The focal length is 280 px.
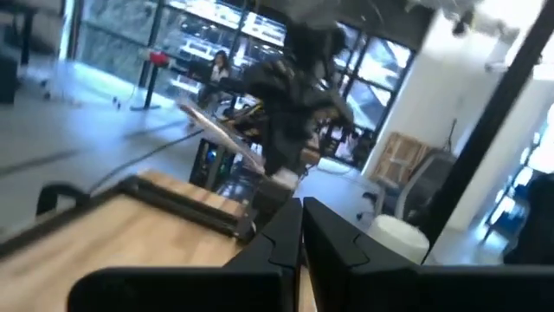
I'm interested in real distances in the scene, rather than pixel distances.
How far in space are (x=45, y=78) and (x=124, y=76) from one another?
41.63 inches

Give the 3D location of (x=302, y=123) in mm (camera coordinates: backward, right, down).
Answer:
(-355, 30, -44)

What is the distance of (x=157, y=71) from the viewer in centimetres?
449.6

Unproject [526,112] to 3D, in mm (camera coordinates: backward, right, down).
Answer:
(-3732, 3338, -625)

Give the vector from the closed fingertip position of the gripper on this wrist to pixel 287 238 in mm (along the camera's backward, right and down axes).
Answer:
(39, -8, 1)

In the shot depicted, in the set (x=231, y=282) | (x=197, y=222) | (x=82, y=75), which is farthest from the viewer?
(x=82, y=75)

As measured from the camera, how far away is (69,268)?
0.45m

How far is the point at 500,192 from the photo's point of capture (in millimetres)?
4146

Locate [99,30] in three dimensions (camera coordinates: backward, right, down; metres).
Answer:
(-4.515, -2.925, -2.081)

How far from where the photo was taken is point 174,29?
4320 millimetres

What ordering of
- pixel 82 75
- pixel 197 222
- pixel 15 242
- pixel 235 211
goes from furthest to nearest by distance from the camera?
pixel 82 75
pixel 235 211
pixel 197 222
pixel 15 242

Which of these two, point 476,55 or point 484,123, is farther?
point 476,55

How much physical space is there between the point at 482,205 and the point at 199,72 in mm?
4864

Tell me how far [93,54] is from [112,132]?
2.23m

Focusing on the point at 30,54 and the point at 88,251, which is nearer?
the point at 88,251

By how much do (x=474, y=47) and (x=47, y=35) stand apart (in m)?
6.22

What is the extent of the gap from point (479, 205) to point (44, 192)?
4982 mm

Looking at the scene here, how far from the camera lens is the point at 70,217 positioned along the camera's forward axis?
0.55 meters

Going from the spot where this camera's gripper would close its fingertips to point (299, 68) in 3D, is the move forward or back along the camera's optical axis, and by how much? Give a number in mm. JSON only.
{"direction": "forward", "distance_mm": 258}

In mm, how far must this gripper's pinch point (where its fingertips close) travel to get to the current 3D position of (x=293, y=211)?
19

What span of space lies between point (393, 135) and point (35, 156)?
14.608 feet

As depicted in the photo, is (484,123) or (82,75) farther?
(82,75)

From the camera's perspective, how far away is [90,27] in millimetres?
4519

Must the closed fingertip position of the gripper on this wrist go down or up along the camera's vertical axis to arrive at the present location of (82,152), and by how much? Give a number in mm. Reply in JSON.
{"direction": "up", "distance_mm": 81}

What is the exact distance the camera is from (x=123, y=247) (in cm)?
53.6

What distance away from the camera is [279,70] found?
337 mm

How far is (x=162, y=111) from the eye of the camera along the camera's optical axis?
4.91 metres
